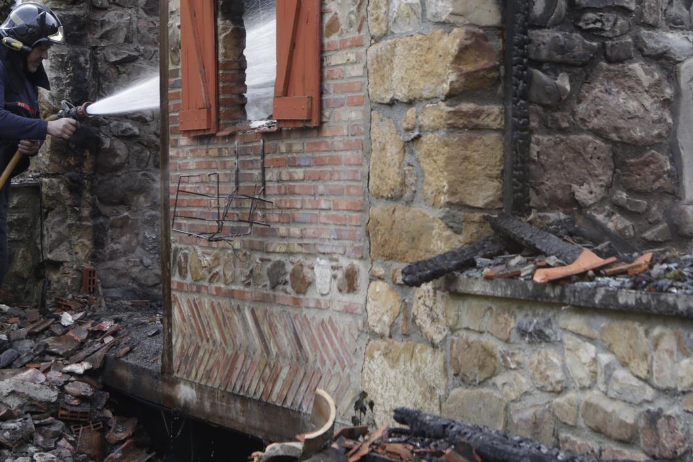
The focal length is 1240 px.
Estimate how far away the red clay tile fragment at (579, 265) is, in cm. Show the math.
Endpoints: (540, 282), (613, 256)
Real size ≈ 28.4 cm
Size in the image = √((613 - 540)² + (282 - 256)²) = 77 px
Distance from the camera = focal length × real size / size in the image = 1240 × 28.4 / 77 = 457.4 cm
